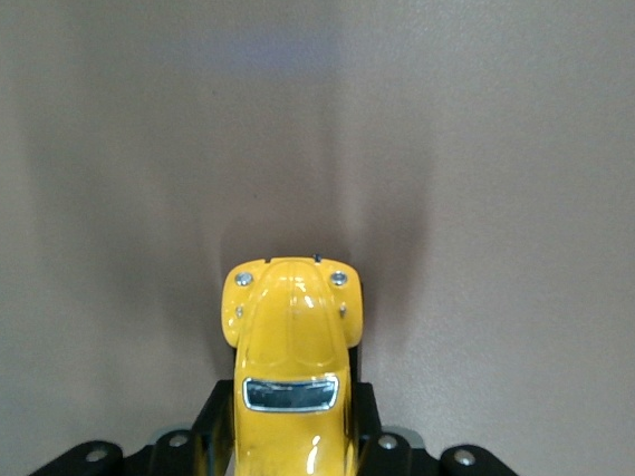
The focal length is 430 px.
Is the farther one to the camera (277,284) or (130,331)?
(130,331)

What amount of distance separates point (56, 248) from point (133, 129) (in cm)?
5.2

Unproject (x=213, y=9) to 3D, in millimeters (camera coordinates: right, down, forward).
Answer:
(-33, -72, 138)

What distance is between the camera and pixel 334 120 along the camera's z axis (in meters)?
0.143

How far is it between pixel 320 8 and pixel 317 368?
0.113 metres

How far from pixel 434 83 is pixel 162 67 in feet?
0.290

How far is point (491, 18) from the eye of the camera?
134mm

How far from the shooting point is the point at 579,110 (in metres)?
0.138

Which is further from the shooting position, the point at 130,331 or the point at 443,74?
the point at 130,331

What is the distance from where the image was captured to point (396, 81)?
139mm

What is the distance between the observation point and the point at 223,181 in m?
0.148

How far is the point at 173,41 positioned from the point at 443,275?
0.391 ft

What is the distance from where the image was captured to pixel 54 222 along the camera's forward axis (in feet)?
0.506

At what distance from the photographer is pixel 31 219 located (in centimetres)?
15.4

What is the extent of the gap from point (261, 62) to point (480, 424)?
0.501 ft

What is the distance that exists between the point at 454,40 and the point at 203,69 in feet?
0.265

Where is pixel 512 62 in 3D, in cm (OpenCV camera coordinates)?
(6.2, -5.6, 13.6)

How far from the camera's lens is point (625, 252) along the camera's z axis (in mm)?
146

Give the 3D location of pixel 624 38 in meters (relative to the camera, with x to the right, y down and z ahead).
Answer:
(0.096, -0.062, 0.133)

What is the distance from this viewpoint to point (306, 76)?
0.140m
